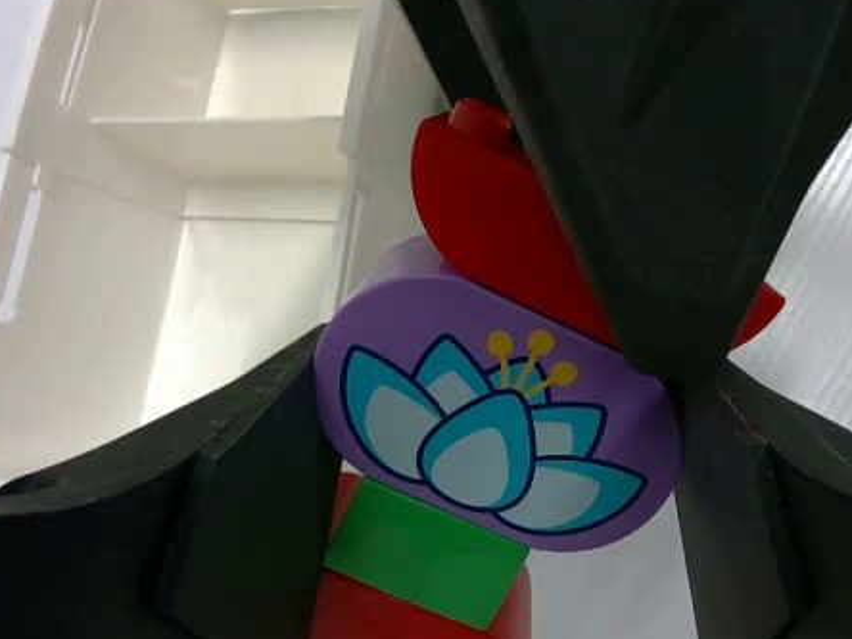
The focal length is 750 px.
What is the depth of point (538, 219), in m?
0.113
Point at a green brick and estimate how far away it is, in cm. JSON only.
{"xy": [421, 549], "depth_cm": 12.9}
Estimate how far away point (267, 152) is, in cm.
31.4
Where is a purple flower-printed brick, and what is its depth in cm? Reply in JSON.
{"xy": [494, 415], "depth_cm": 12.1}
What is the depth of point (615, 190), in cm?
7.9
